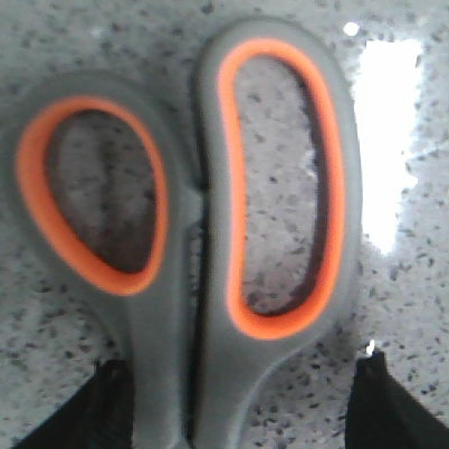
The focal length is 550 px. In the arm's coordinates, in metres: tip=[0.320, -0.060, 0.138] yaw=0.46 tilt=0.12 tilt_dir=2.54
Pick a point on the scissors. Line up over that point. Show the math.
Scissors: pixel (189, 419)
Where the gripper would land: (243, 375)
Gap right in the image ≈ -0.013 m
Gap up in the image ≈ -0.013 m
Image right, in the arm's axes = (cos(yaw), sin(yaw)) = (cos(0.46), sin(0.46)) = (0.896, 0.444)
Image up, in the arm's axes = (-sin(yaw), cos(yaw)) = (-0.444, 0.896)
Move = gap right * image right + gap up * image up = -0.013 * (0.896, 0.444) + (-0.013) * (-0.444, 0.896) = (-0.006, -0.017) m
Goal = tip + move = (0.320, -0.060) + (-0.006, -0.017) = (0.314, -0.077) m
Distance to move = sqrt((-0.006)^2 + (-0.017)^2) = 0.018 m
Lined up already (within 0.02 m)? 0.018 < 0.02, so yes
